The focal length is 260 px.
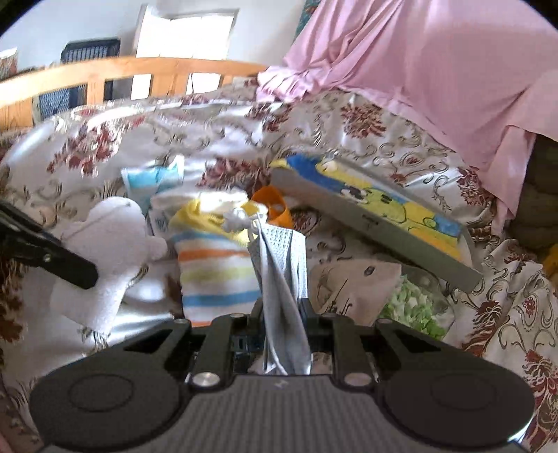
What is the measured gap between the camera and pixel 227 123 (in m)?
0.509

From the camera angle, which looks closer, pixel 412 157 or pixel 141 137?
pixel 141 137

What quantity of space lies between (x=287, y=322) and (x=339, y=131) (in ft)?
2.092

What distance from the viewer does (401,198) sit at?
532 millimetres

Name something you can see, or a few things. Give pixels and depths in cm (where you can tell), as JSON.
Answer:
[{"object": "grey waffle-textured face mask", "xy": [283, 275], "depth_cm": 11.4}, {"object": "beige drawstring pouch", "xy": [352, 286], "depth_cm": 23.8}, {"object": "grey-edged cartoon board book", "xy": [377, 209]}]

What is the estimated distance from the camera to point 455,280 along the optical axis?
301 mm

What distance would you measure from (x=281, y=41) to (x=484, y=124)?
3.576 ft

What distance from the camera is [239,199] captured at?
0.254m

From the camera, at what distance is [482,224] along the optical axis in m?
0.530

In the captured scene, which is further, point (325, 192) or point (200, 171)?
point (200, 171)

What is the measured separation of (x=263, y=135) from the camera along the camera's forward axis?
606 millimetres

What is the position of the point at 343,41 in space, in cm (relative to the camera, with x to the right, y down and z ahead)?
(27.1, -89.6, 87.4)

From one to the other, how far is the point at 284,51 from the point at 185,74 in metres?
0.804

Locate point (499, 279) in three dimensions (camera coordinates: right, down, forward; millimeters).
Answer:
(413, 71, 359)

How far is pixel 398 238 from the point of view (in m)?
0.327

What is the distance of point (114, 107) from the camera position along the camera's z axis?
1.295 feet

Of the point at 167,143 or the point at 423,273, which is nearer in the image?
the point at 423,273

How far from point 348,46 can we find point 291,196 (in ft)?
3.114
